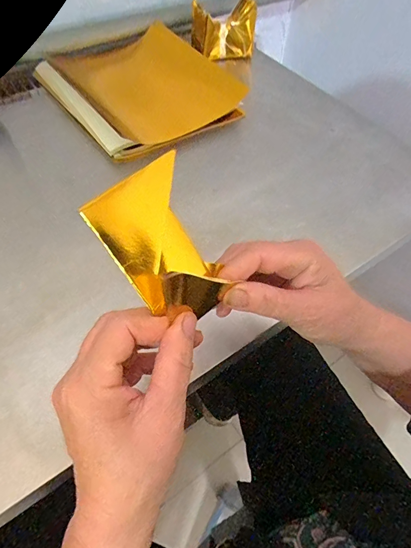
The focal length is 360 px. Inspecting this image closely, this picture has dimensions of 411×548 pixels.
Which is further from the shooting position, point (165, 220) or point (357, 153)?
point (357, 153)

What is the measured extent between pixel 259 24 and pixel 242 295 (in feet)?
3.061

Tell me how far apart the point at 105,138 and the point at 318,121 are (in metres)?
0.306

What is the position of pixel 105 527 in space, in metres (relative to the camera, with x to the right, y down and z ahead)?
(-0.052, 0.132, 0.190)

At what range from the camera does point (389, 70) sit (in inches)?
29.00

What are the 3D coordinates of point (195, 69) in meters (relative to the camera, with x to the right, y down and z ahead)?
(-0.015, -0.306, 0.545)

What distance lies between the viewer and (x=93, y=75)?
0.561 meters

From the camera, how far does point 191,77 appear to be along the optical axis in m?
0.544

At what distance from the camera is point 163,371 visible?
0.207m

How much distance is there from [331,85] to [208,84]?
1.746 ft

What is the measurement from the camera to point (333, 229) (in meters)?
0.429

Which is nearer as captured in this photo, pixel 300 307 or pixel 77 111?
pixel 300 307

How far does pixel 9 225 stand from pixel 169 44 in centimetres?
38.6

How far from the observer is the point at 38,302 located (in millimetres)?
352

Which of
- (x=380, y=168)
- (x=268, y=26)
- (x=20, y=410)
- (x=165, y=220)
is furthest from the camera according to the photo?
(x=268, y=26)

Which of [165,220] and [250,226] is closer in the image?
[165,220]

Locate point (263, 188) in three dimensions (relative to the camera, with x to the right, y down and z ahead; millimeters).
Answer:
(74, -108, 460)

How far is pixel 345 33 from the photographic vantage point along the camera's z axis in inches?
30.57

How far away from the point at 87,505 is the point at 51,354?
15.6 centimetres

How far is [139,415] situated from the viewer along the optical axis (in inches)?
7.63

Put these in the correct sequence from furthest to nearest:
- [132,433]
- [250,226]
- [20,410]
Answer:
[250,226] > [20,410] > [132,433]

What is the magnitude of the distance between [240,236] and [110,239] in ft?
0.707

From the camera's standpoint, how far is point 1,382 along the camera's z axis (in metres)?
0.309
